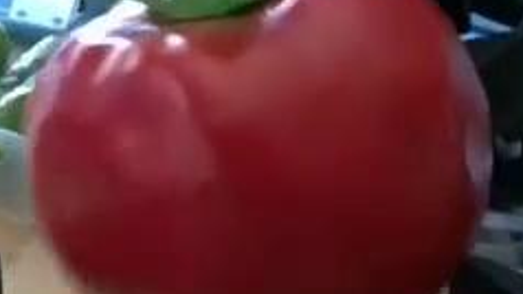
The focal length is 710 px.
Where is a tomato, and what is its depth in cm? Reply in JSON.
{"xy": [258, 141], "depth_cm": 8.9}
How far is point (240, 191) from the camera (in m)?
0.089
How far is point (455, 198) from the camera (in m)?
0.095
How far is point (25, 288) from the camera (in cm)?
43.1
